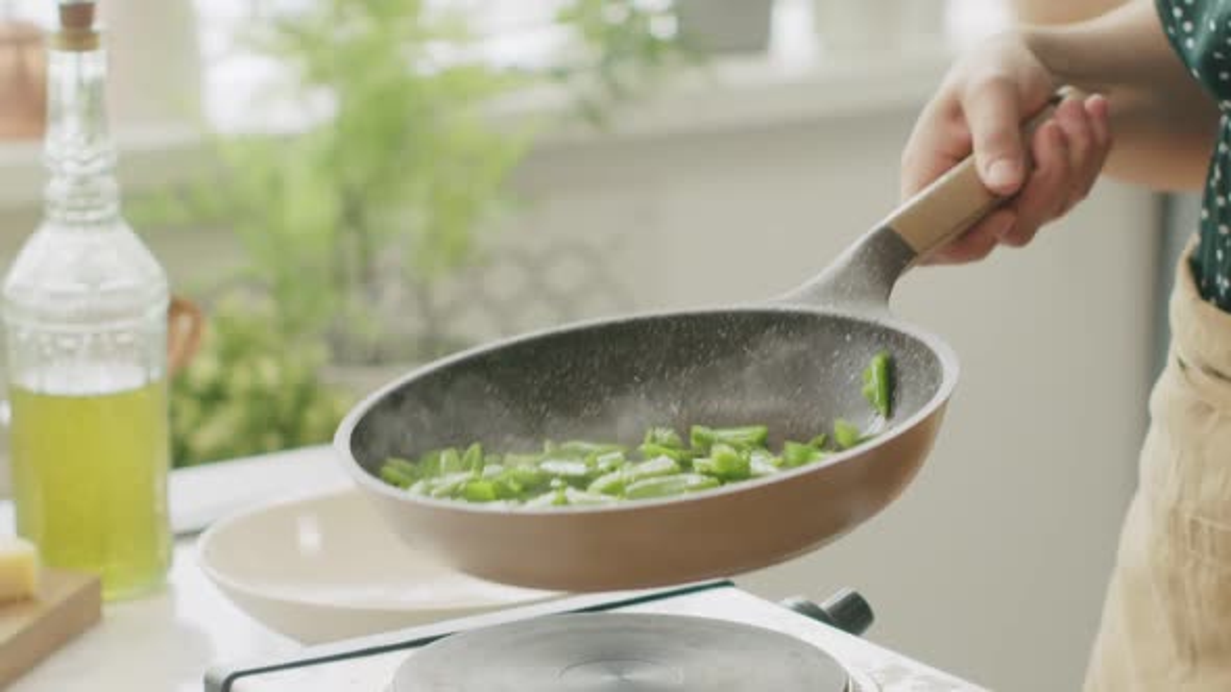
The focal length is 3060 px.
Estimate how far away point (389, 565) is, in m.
1.53
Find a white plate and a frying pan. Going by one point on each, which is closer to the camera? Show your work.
White plate: at (336, 574), depth: about 151.4 cm
Frying pan: at (679, 392), depth: about 137.0 cm
Depths: 137.0 < 151.4
Answer: frying pan
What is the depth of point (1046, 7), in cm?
176.3
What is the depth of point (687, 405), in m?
1.37
